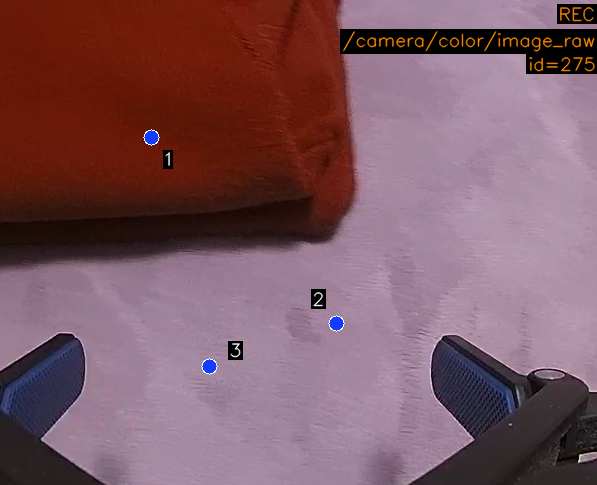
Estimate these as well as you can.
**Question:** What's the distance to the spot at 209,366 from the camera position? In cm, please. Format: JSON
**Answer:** {"answer_cm": 22.1}

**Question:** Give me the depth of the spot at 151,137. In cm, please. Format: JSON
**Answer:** {"answer_cm": 22.2}

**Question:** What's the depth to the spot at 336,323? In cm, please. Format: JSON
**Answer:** {"answer_cm": 23.3}

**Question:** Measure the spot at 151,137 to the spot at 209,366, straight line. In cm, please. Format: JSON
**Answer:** {"answer_cm": 9.6}

